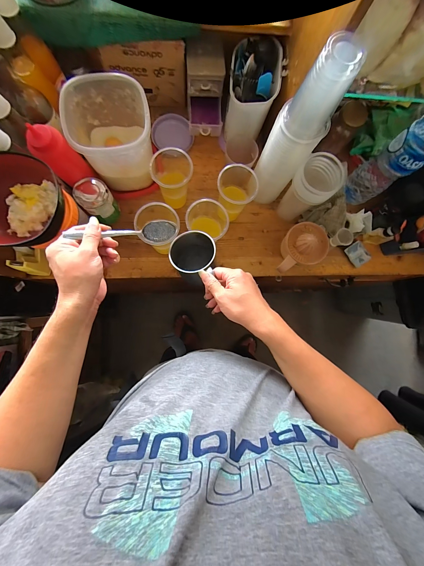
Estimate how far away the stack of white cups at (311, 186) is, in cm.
56.2
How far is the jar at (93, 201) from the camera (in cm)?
56.8
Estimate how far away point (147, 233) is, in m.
0.38
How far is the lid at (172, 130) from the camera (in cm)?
66.4
